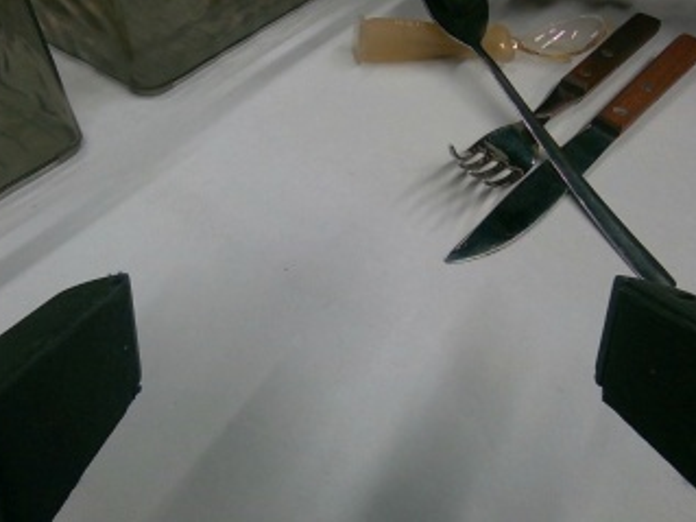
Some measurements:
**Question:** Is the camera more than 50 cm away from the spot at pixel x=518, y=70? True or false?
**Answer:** False

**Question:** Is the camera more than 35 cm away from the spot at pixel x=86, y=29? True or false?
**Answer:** False

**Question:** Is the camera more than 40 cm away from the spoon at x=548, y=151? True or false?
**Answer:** False

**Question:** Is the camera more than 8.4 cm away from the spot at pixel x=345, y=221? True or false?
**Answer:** True

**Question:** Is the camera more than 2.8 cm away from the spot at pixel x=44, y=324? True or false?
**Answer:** True

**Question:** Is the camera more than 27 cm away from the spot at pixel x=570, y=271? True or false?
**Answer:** False

